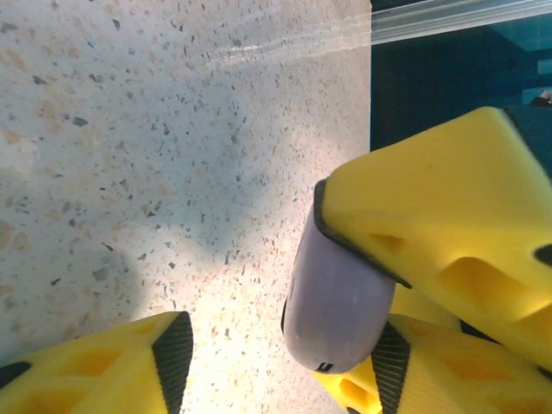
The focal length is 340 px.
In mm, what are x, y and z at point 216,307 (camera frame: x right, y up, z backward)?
(-24, -41, -137)

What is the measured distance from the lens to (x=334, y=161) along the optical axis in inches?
12.39

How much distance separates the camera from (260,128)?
0.569 ft

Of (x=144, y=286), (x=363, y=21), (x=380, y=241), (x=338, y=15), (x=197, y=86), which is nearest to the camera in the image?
(x=380, y=241)

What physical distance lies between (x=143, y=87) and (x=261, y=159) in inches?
3.20

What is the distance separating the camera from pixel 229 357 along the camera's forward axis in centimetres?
14.6

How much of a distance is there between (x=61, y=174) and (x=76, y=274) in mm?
24

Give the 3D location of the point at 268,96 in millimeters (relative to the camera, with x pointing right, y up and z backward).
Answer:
(-4, 60, -182)

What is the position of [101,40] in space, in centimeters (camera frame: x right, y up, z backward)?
(-4.6, 4.4, -8.7)

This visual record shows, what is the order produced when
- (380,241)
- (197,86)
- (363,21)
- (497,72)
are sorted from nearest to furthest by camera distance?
(380,241) < (197,86) < (363,21) < (497,72)

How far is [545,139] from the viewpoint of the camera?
0.190 ft

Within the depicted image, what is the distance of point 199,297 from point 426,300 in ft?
0.268

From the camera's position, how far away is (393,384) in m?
0.075

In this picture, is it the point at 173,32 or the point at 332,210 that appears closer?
the point at 332,210

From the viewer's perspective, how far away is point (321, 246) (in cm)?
6.9

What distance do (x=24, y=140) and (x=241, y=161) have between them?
0.093 m

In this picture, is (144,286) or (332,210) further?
(144,286)

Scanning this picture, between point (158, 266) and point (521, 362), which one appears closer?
point (521, 362)

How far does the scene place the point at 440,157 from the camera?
2.38 inches

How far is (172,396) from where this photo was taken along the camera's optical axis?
3.24 inches

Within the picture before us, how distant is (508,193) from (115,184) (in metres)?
0.090

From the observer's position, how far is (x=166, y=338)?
0.079 m
